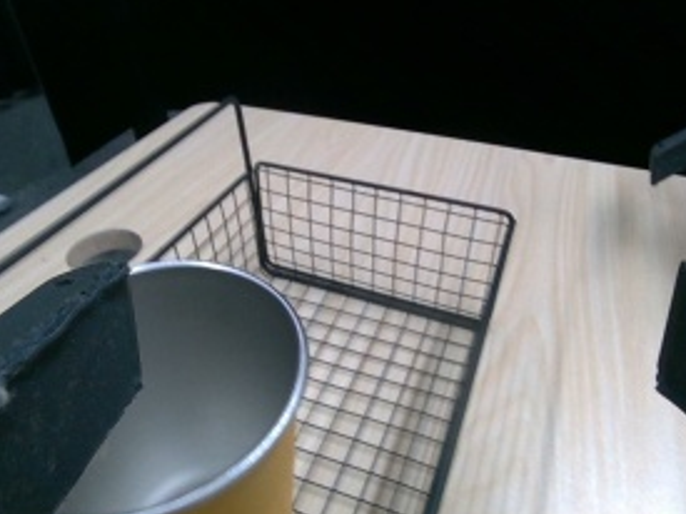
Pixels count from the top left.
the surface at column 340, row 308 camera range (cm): 32.5
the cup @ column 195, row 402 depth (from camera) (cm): 20.2
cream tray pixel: no cream tray in this image
